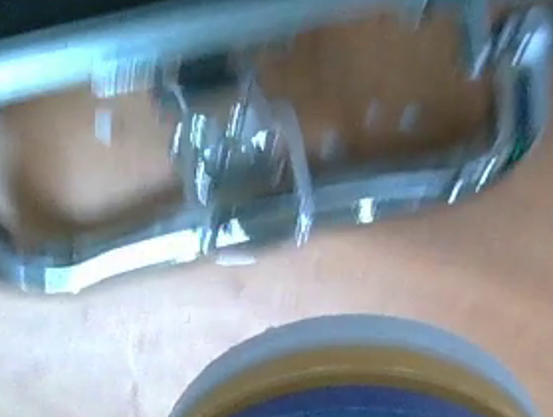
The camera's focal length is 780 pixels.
Find the distance between the surface at <4, 72> and the camera. In cm, please.
10.9
Order the surface at <205, 229> and the surface at <224, 82> by distance to the camera: which is closest?
surface at <224, 82>
If you measured from the camera, how much farther would the surface at <32, 118> be than the surface at <163, 56>? In cm, please.
3.7
Using depth, how far is the surface at <163, 56> from the surface at <32, 10>? In cm, please.
1.9
